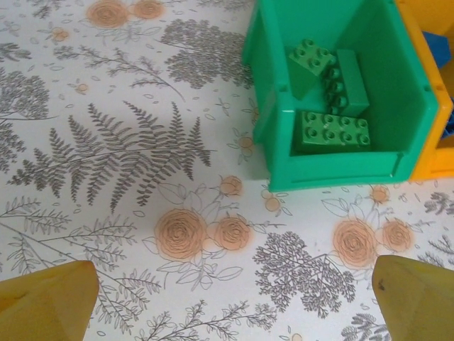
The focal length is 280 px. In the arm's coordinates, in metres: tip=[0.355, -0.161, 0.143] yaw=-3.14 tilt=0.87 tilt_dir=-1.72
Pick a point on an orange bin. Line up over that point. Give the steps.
Orange bin: pixel (429, 15)
Where the gripper would land: (205, 282)
Error right in the picture ≈ 0.220 m
Error up in the picture ≈ 0.251 m
Picture right, in the arm's axes = (cos(yaw), sin(yaw)) = (cos(-3.14), sin(-3.14)) = (-1.000, -0.002)
Picture up, in the arm's axes = (-sin(yaw), cos(yaw)) = (0.002, -1.000)
Move = error right · picture right + error up · picture up = 0.220 · (-1.000, -0.002) + 0.251 · (0.002, -1.000) = (-0.219, -0.251) m
New position = tip + move = (0.355, -0.161) + (-0.219, -0.251) = (0.136, -0.412) m
Length of the move = √((-0.219)² + (-0.251)²) = 0.333 m
Lined up already (within 0.02 m)? 0.333 ≥ 0.02, so no
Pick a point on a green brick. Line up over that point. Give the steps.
Green brick: pixel (345, 95)
Where the gripper would land: (205, 282)
Error right in the picture ≈ 0.121 m
Error up in the picture ≈ 0.156 m
Picture right, in the arm's axes = (cos(yaw), sin(yaw)) = (cos(-3.14), sin(-3.14)) = (-1.000, -0.002)
Picture up, in the arm's axes = (-sin(yaw), cos(yaw)) = (0.002, -1.000)
Move = error right · picture right + error up · picture up = 0.121 · (-1.000, -0.002) + 0.156 · (0.002, -1.000) = (-0.121, -0.156) m
New position = tip + move = (0.355, -0.161) + (-0.121, -0.156) = (0.234, -0.317) m
Length of the move = √((-0.121)² + (-0.156)²) = 0.197 m
Lined up already (within 0.02 m)? 0.197 ≥ 0.02, so no
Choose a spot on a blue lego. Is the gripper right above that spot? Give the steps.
Blue lego: pixel (438, 44)
Where the gripper would land: (205, 282)
Error right in the picture ≈ 0.236 m
Error up in the picture ≈ 0.229 m
Picture right, in the arm's axes = (cos(yaw), sin(yaw)) = (cos(-3.14), sin(-3.14)) = (-1.000, -0.002)
Picture up, in the arm's axes = (-sin(yaw), cos(yaw)) = (0.002, -1.000)
Move = error right · picture right + error up · picture up = 0.236 · (-1.000, -0.002) + 0.229 · (0.002, -1.000) = (-0.236, -0.229) m
New position = tip + move = (0.355, -0.161) + (-0.236, -0.229) = (0.119, -0.390) m
Length of the move = √((-0.236)² + (-0.229)²) = 0.329 m
Lined up (within 0.02 m)? 0.329 ≥ 0.02, so no
